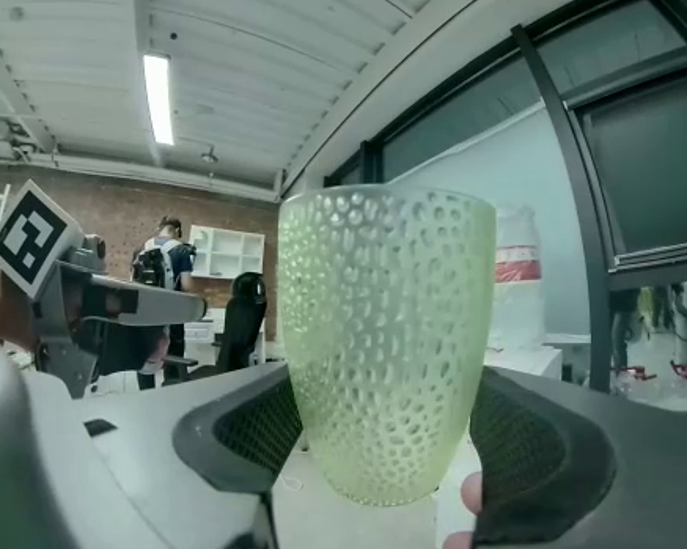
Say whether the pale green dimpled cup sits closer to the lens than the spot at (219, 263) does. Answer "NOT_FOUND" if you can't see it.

yes

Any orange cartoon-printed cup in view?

no

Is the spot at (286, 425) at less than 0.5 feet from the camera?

yes

